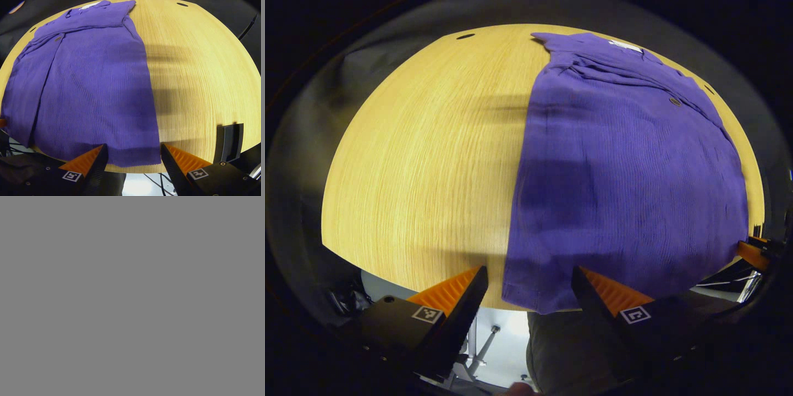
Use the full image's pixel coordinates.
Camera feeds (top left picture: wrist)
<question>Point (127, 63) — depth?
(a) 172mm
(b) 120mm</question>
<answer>(a) 172mm</answer>
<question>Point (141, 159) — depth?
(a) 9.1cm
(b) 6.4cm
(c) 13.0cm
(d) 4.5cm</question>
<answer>(c) 13.0cm</answer>
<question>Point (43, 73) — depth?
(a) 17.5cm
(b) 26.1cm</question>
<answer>(a) 17.5cm</answer>
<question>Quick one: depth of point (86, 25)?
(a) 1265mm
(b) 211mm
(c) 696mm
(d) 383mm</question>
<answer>(b) 211mm</answer>
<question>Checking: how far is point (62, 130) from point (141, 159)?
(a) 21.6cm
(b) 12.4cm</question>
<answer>(b) 12.4cm</answer>
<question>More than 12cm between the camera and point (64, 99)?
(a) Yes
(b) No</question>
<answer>(a) Yes</answer>
